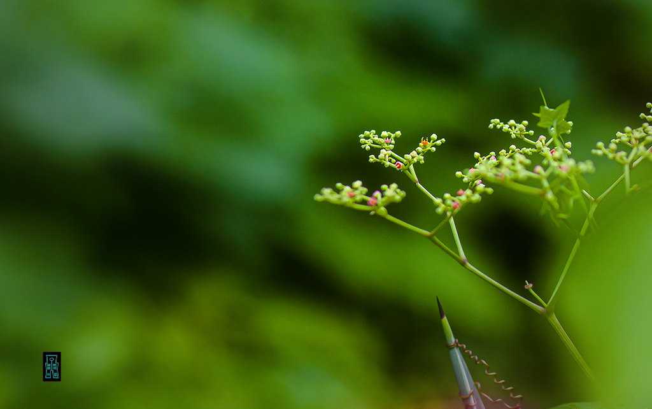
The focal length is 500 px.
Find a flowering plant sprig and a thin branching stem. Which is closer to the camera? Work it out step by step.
Flowering plant sprig: pixel (537, 176), depth ≈ 13.0 cm
Thin branching stem: pixel (576, 244), depth ≈ 15.2 cm
Comparison: 13.0 < 15.2
Closer to the camera: flowering plant sprig
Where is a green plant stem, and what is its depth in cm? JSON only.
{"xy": [465, 263], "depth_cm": 15.6}
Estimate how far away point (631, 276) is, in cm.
17.0
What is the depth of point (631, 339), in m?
0.154
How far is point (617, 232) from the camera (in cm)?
18.1
